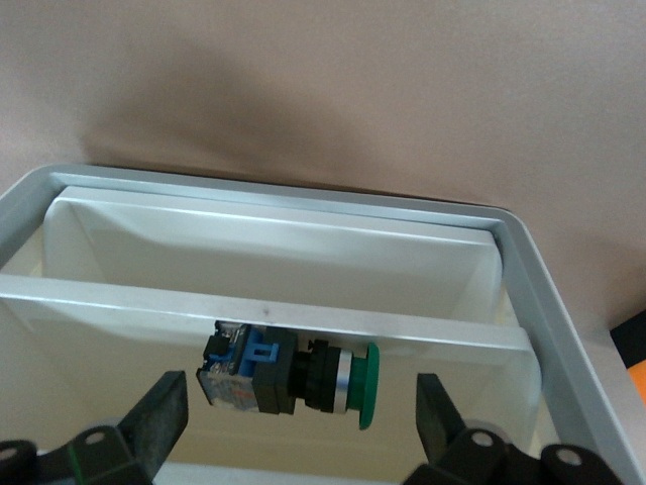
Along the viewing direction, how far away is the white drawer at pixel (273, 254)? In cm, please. 24.6 centimeters
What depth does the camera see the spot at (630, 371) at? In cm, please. 27.8 centimeters
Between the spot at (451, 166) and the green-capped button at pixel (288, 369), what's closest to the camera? the green-capped button at pixel (288, 369)
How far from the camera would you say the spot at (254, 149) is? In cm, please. 22.1 centimeters
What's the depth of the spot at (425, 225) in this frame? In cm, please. 22.7 centimeters
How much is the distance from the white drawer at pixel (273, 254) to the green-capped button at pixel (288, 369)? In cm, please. 9.3 centimeters
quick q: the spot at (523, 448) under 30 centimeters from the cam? yep
